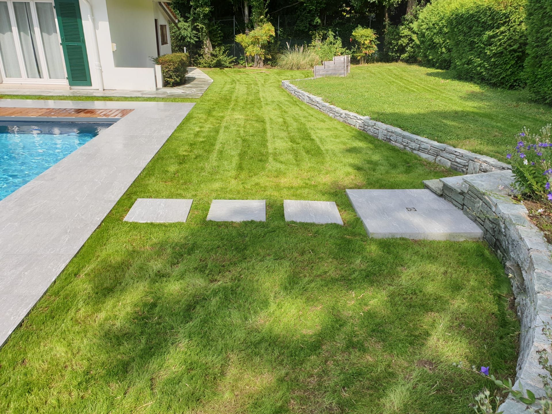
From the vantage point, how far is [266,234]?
12.5 ft

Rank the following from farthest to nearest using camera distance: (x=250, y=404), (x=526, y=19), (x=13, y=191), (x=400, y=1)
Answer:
(x=400, y=1), (x=526, y=19), (x=13, y=191), (x=250, y=404)

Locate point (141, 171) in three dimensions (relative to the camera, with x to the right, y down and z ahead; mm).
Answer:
(-1851, -493, 5375)

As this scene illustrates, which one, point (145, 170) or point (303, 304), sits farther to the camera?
point (145, 170)

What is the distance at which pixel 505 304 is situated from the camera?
9.52ft

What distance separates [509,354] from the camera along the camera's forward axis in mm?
2432

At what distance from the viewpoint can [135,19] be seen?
44.1 feet

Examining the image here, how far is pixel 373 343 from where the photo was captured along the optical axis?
252 cm

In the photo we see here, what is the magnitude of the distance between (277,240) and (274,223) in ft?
1.14

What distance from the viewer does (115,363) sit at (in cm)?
231

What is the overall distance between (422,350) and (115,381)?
6.09ft

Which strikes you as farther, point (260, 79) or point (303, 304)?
point (260, 79)

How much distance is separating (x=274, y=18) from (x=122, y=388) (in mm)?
22599

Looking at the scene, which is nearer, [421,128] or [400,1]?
[421,128]

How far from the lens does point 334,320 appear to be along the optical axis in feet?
8.89

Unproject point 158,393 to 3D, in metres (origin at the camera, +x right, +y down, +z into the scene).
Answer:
(-0.65, 1.02, 2.14)

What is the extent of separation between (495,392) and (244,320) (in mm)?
1548

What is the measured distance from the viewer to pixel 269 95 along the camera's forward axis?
11.6 m

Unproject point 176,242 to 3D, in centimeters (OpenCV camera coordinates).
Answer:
(-92, 33, 362)

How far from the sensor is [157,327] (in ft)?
8.54

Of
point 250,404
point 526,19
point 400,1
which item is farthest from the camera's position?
point 400,1

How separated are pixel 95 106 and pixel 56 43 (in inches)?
148

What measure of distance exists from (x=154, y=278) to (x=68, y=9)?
1085 centimetres
